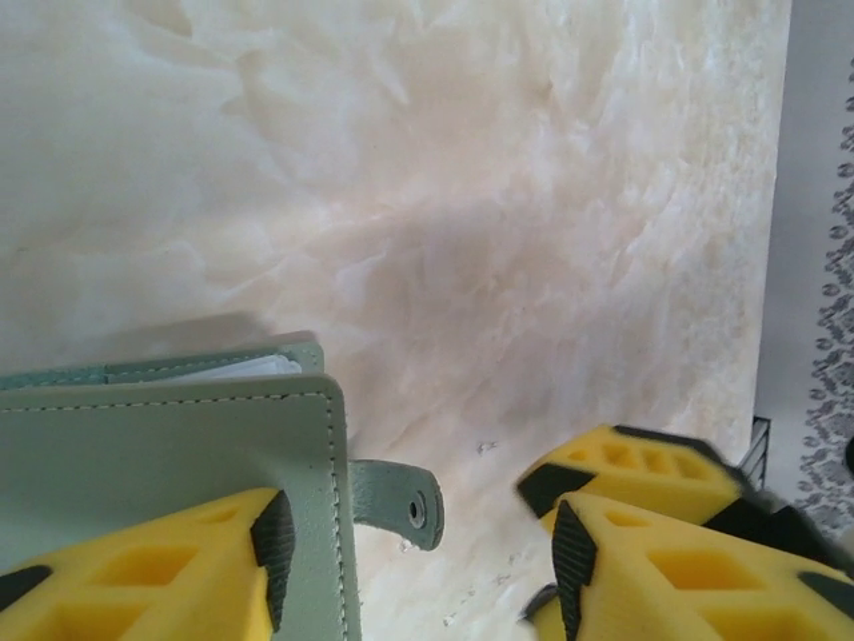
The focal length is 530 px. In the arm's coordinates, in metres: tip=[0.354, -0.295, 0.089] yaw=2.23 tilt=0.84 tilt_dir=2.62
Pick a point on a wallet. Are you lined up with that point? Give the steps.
Wallet: at (111, 448)
Spot straight below the gripper: (229, 417)
Gap right in the image ≈ -0.036 m
Gap up in the image ≈ 0.009 m (measured parallel to the ground, though from here the point appears below the landing spot)
Image right, in the arm's axes = (cos(yaw), sin(yaw)) = (cos(2.23), sin(2.23)) = (-0.612, 0.790)
Image up, in the arm's axes = (-sin(yaw), cos(yaw)) = (-0.790, -0.612)
Move = gap right × image right + gap up × image up = -0.036 × (-0.612, 0.790) + 0.009 × (-0.790, -0.612) = (0.015, -0.034) m
Goal = tip + move = (0.354, -0.295) + (0.015, -0.034) = (0.369, -0.329) m
Length of the move = √(0.015² + (-0.034)²) = 0.037 m
Lined up (within 0.02 m)? 0.037 ≥ 0.02, so no
